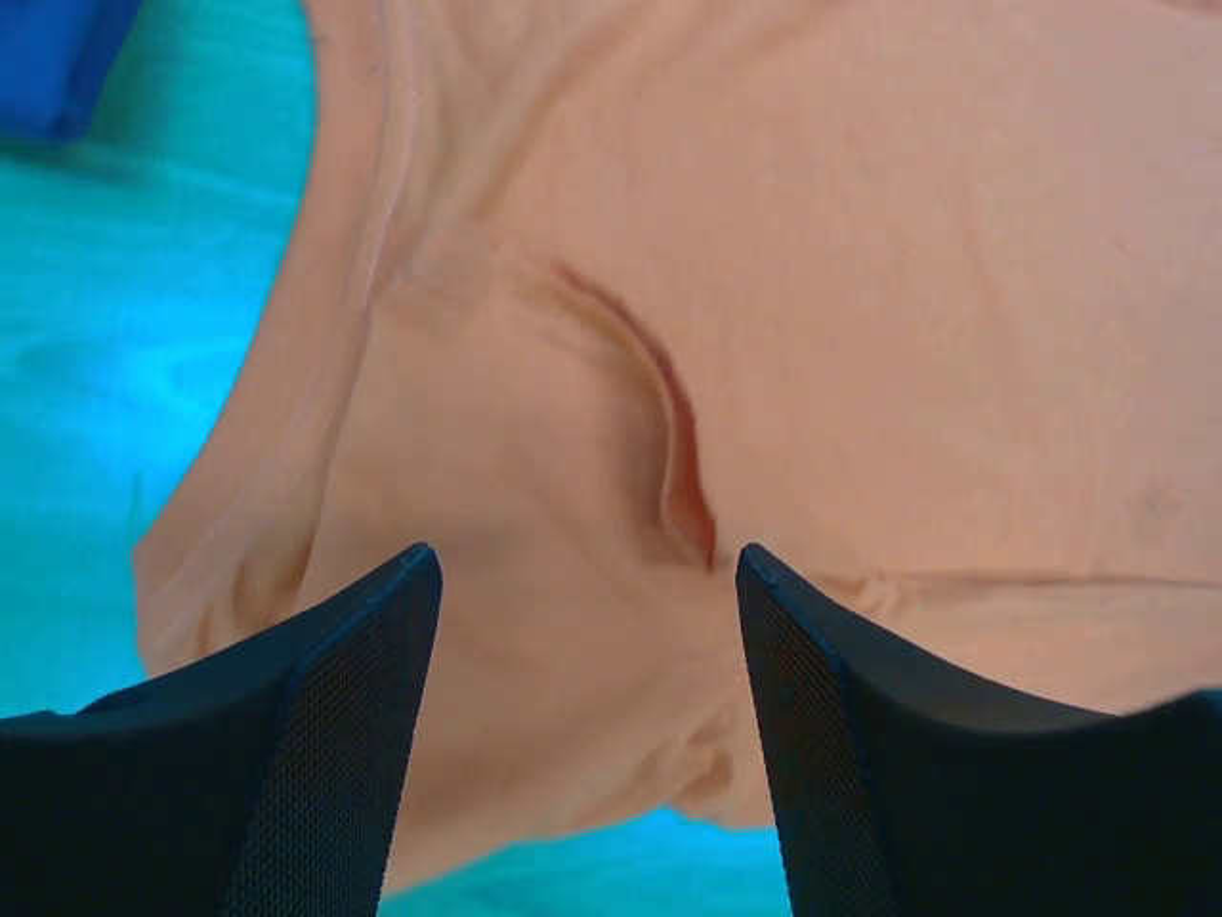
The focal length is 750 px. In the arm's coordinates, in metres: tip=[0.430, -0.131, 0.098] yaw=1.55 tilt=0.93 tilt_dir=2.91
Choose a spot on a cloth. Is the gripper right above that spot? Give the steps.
Cloth: pixel (655, 287)
Spot straight below the gripper: (523, 536)
Gap right in the picture ≈ 0.041 m
Gap up in the picture ≈ 0.078 m
Picture right, in the arm's axes = (cos(yaw), sin(yaw)) = (cos(1.55), sin(1.55)) = (0.021, 1.000)
Picture up, in the arm's axes = (-sin(yaw), cos(yaw)) = (-1.000, 0.021)
Move = gap right * picture right + gap up * picture up = 0.041 * (0.021, 1.000) + 0.078 * (-1.000, 0.021) = (-0.077, 0.043) m
Goal = tip + move = (0.430, -0.131) + (-0.077, 0.043) = (0.353, -0.088) m
Distance to move = sqrt((-0.077)^2 + 0.043^2) = 0.088 m
Lined up (within 0.02 m)? 0.088 >= 0.02, so no
